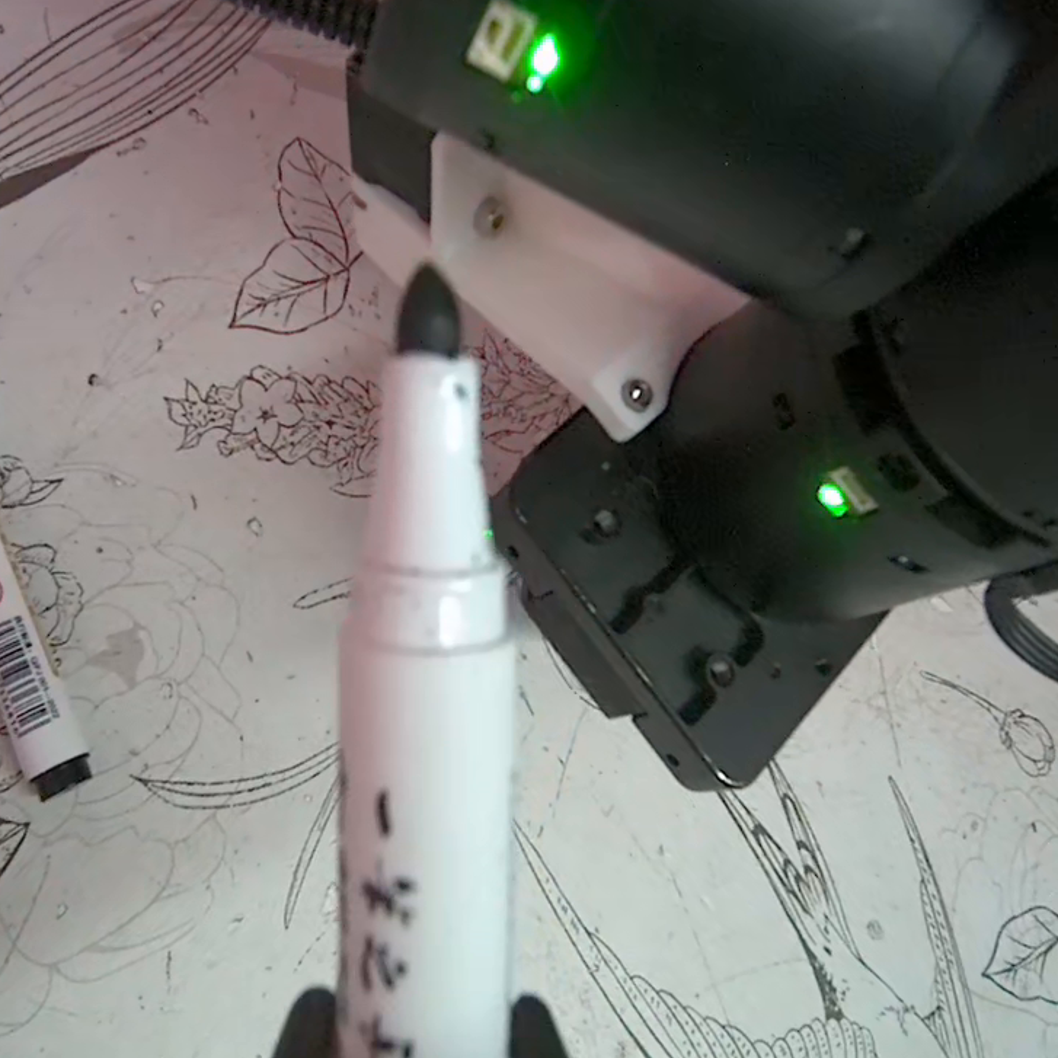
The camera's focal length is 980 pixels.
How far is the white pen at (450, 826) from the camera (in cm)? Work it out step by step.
True size ≈ 1.2 cm
Opposite edges: (339, 826), (511, 826)
Size in pixels = 511 - 339 = 172 px
Depth = focal length × true size / size in pixels = 980 × 1.2 / 172 = 6.8 cm
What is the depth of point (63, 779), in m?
0.216
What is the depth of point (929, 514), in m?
0.136
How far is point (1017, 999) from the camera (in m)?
0.292
